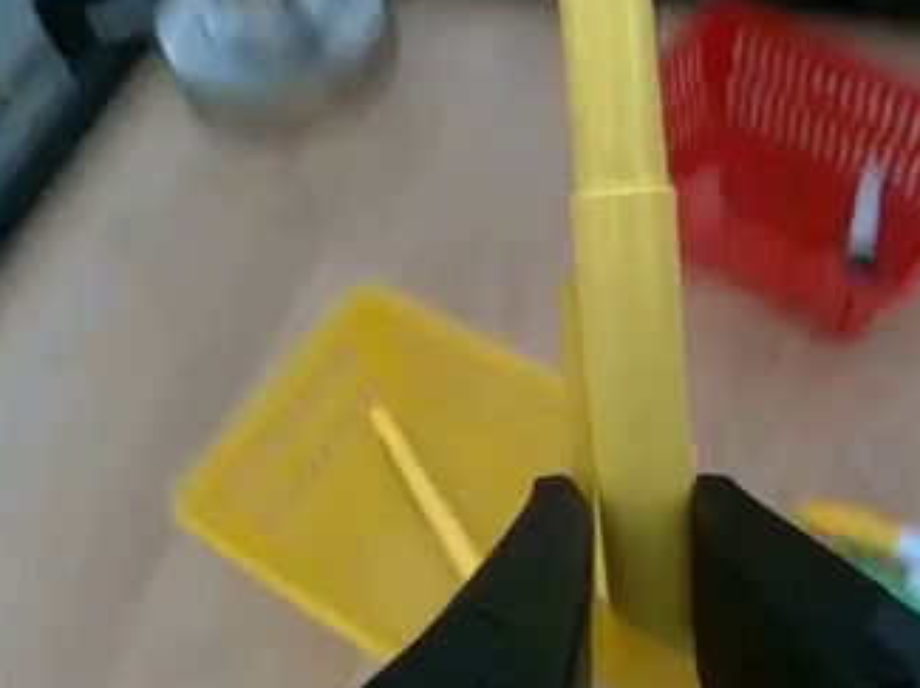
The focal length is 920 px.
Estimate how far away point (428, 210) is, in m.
0.463
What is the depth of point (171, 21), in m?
0.512
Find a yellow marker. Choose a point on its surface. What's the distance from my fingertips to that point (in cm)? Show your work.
Where the fingertips would meet: pixel (630, 512), depth ≈ 11.0 cm
Yellow marker: pixel (618, 230), depth ≈ 9.8 cm
Ahead = object depth - fingertip depth = 9.8 - 11.0 = -1.2 cm
Right of the fingertips ≈ -0.2 cm
Down from the fingertips ≈ -3.2 cm
Distance = sqrt(ahead^2 + right^2 + down^2) = sqrt((-1.2)^2 + (-0.2)^2 + (-3.2)^2) = 3.4 cm
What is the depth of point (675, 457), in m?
0.099
